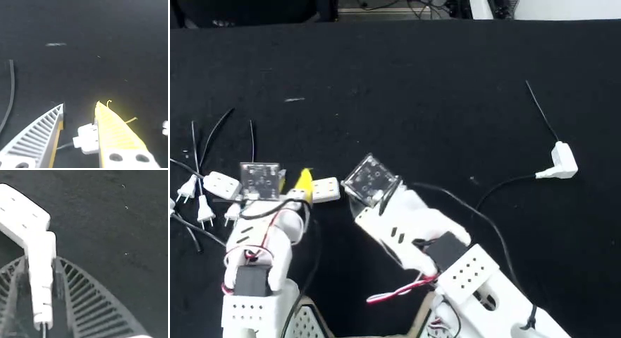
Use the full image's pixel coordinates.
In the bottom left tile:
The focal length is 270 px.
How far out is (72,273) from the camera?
11.4cm

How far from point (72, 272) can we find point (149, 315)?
121mm

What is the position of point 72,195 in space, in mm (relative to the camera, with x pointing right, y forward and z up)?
(-10, 232, 51)

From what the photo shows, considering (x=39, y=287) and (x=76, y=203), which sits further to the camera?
(x=76, y=203)

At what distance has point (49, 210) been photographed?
223 millimetres

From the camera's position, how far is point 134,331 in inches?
3.41

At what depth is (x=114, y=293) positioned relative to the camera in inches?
8.42

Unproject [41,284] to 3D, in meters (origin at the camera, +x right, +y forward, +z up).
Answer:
(-0.018, 0.115, -0.013)

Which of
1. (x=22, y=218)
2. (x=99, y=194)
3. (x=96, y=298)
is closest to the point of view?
(x=96, y=298)

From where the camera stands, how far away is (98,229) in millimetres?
228

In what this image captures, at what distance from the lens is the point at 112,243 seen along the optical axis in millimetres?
227

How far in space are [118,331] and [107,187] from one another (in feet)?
0.585

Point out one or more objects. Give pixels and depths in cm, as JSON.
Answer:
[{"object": "socket", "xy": [14, 211], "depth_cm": 19.2}, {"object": "plug", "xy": [41, 284], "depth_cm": 11.5}]

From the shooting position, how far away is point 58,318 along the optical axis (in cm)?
20.4

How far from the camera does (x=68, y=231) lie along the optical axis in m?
0.221

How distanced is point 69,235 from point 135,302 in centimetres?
7.3

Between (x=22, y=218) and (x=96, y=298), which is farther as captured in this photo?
(x=22, y=218)
